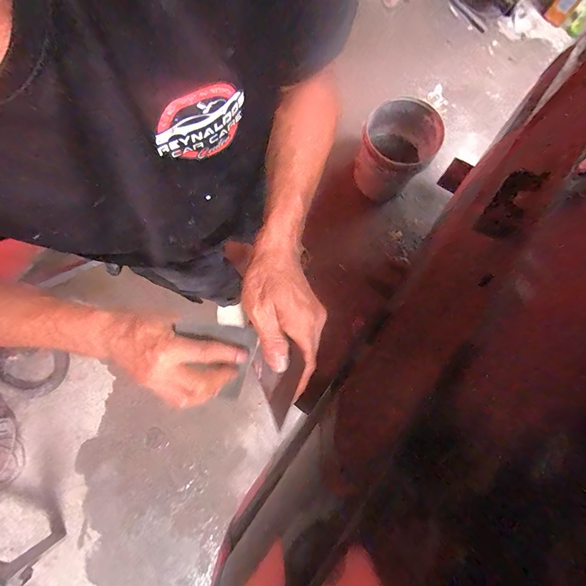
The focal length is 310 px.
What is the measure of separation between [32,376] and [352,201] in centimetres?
153.7

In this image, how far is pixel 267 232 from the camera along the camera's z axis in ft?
0.998

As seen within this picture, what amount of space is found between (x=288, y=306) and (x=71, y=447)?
4.636 feet

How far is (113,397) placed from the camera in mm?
1264

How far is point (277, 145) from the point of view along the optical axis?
32.9cm

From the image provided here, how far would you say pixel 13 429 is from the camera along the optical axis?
1215mm

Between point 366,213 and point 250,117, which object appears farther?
point 366,213

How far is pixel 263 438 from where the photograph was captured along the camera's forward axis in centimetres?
124.9

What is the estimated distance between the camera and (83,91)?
0.601 ft

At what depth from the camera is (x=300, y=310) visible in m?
0.271

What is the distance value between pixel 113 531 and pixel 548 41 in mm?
2856

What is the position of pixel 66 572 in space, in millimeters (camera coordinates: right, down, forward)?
(-818, 1012, 1117)

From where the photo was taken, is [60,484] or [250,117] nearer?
[250,117]

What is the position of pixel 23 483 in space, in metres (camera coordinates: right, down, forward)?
(-1.049, 0.740, 1.201)

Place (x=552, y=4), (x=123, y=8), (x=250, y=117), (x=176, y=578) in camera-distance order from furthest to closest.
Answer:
(x=552, y=4), (x=176, y=578), (x=250, y=117), (x=123, y=8)

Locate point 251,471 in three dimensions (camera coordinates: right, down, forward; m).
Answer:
(-0.162, 0.703, 1.217)

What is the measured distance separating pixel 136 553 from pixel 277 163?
148.8cm

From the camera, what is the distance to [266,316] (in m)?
0.275

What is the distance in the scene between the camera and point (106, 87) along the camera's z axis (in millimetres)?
187

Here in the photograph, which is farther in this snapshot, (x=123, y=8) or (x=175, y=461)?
(x=175, y=461)

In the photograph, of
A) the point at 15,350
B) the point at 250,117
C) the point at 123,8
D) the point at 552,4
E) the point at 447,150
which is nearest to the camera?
the point at 123,8

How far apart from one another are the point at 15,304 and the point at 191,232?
196mm

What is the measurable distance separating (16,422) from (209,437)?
763 millimetres
